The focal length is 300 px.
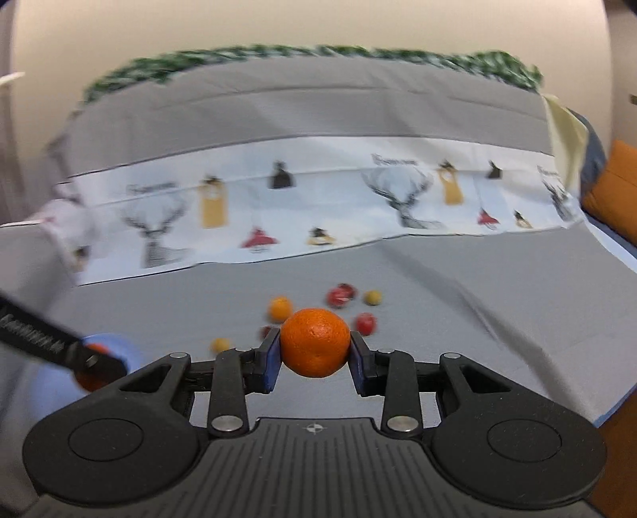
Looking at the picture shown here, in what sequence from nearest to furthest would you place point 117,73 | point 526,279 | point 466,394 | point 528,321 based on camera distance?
1. point 466,394
2. point 528,321
3. point 526,279
4. point 117,73

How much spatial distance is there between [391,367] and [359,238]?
0.586 meters

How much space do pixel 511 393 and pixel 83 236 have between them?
80.2 centimetres

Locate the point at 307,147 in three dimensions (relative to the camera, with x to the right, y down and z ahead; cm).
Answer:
(-2.3, -28.5, 67.1)

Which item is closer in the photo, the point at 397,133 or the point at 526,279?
the point at 526,279

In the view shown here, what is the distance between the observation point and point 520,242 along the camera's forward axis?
2.068 ft

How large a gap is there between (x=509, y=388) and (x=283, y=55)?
2.817ft

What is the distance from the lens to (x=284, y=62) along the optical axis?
0.621 m

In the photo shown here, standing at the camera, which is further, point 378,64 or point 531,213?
point 531,213

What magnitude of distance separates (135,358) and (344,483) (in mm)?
407

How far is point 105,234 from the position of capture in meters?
0.601

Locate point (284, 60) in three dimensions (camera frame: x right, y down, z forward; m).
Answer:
(-0.081, -0.524, 0.622)

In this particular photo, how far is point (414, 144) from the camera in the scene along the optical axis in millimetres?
703

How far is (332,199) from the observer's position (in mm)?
705

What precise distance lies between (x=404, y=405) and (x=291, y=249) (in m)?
0.582

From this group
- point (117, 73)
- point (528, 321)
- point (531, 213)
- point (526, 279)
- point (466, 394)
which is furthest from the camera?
point (531, 213)

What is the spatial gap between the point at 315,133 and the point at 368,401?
0.593 meters

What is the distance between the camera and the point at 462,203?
737mm

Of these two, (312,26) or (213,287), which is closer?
(213,287)

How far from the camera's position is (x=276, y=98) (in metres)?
0.632

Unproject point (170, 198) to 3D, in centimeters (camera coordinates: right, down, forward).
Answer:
(-35.5, -16.7, 64.9)

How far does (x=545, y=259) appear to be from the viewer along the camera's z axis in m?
0.555

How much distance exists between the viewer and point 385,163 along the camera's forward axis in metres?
0.706
